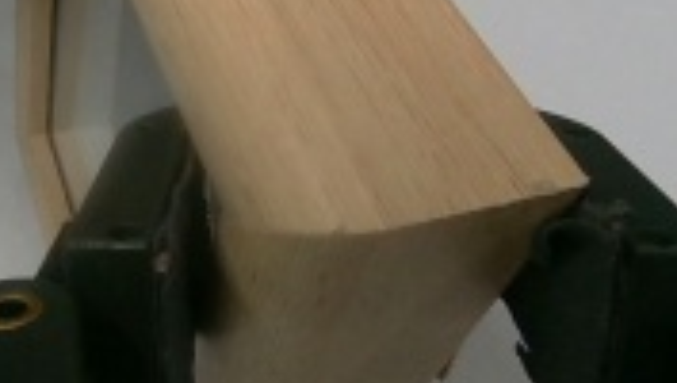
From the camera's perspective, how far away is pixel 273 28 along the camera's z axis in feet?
0.25

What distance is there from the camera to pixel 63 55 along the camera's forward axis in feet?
0.53

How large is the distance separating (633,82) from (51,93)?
0.17 metres

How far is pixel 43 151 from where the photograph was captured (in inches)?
7.38

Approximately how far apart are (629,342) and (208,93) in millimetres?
43

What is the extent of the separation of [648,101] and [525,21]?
1.72 inches

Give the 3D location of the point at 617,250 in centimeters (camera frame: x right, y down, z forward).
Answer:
(2.4, 0.5, 7.4)

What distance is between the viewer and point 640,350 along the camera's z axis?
0.08m

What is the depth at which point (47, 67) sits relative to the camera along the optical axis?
6.73 inches

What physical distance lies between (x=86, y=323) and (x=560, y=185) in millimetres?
44

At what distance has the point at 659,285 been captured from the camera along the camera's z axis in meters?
0.07

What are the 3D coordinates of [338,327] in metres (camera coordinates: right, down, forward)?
(0.000, 0.013, 0.080)

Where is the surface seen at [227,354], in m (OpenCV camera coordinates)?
(-0.012, 0.017, 0.087)

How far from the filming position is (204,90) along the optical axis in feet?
0.24

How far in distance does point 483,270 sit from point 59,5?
0.357ft

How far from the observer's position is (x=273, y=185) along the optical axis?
0.229 feet

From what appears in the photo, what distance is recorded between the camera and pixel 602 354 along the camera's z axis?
0.08m
